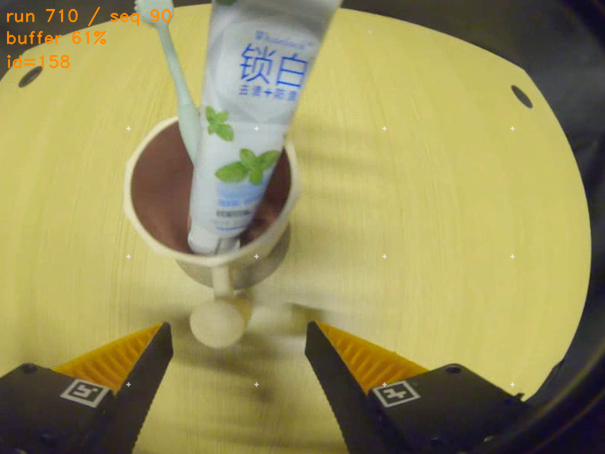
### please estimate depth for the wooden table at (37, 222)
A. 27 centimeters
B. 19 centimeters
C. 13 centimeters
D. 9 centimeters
B.

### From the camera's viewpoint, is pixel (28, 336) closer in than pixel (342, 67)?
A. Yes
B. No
A.

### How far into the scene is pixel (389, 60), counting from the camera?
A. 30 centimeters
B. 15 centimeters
A.

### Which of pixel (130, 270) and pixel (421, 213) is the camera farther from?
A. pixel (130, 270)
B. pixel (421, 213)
B.

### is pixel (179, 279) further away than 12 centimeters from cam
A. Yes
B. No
A.

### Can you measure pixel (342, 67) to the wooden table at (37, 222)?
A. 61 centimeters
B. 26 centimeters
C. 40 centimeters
C.

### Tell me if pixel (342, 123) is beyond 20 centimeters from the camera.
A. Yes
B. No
A.

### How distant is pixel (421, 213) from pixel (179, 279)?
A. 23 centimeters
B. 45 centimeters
A.

